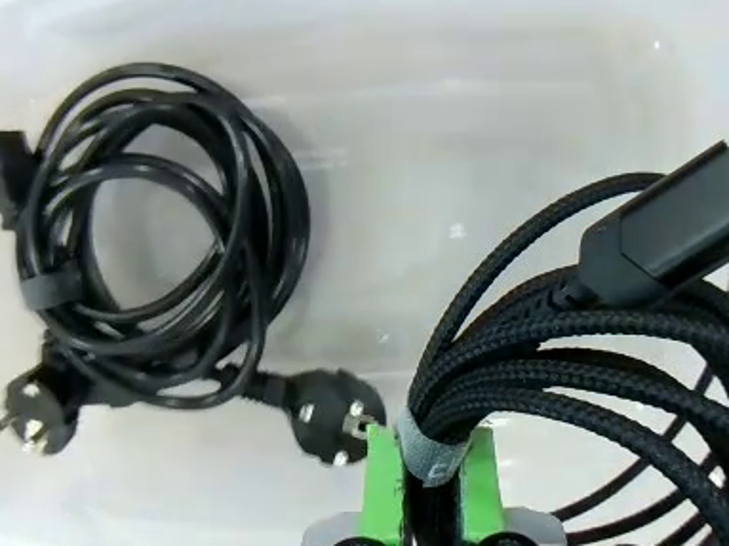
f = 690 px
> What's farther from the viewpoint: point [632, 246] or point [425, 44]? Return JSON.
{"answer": "point [425, 44]"}
